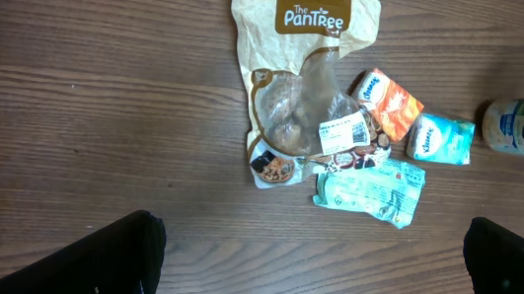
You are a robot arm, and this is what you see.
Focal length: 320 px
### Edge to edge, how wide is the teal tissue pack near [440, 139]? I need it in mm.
53 mm

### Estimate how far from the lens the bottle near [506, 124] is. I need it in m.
0.367 m

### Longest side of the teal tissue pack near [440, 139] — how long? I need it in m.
0.077 m

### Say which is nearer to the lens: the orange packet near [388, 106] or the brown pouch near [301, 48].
The brown pouch

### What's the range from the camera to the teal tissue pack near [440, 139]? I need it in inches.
14.2 in

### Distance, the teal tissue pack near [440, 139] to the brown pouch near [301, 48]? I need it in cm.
18.8 cm

